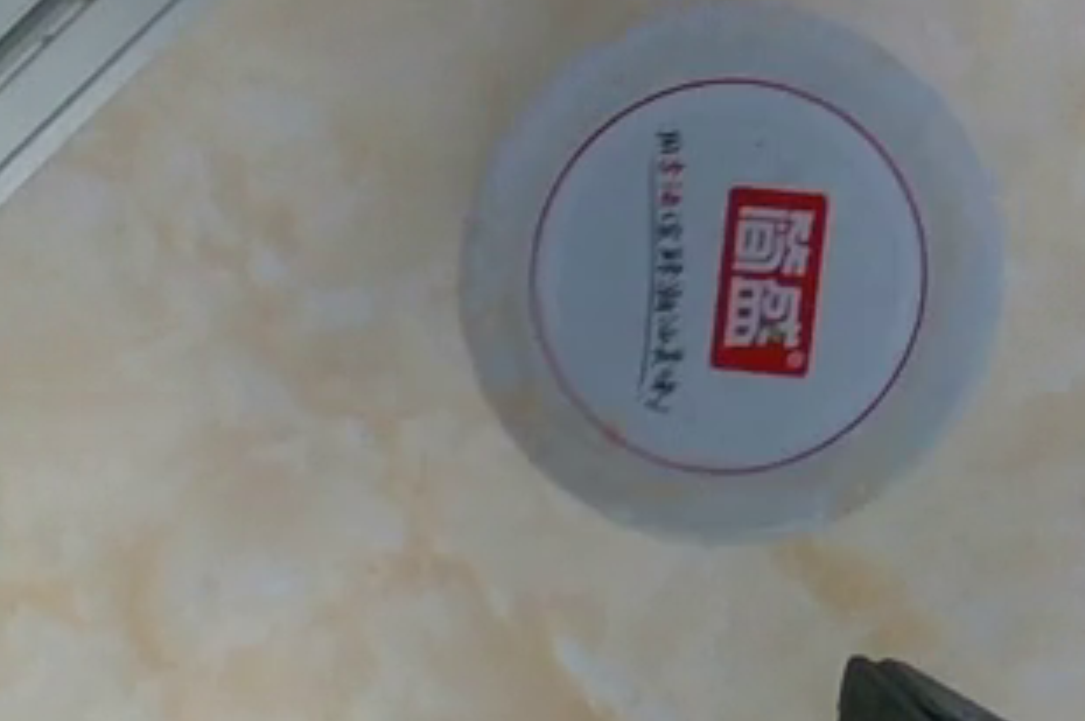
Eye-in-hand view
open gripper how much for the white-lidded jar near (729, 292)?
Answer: Around 59 millimetres
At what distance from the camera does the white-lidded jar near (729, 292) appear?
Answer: Around 170 millimetres
